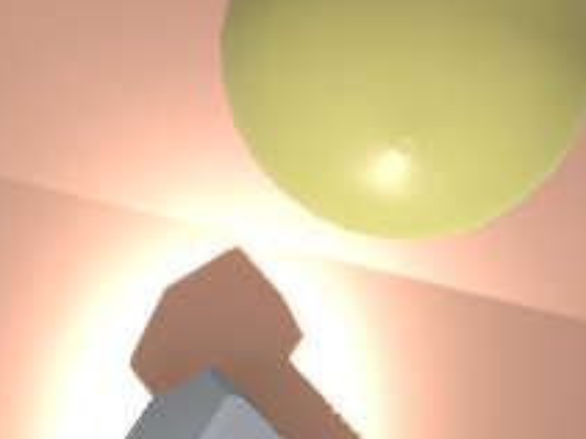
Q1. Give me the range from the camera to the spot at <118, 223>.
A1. approx. 10.1 in

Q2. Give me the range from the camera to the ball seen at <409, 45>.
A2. approx. 6.8 in

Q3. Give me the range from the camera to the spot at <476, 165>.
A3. approx. 7.1 in

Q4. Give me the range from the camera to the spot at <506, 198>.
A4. approx. 7.5 in

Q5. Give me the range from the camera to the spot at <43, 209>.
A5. approx. 10.1 in

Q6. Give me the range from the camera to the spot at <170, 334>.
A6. approx. 10.7 in

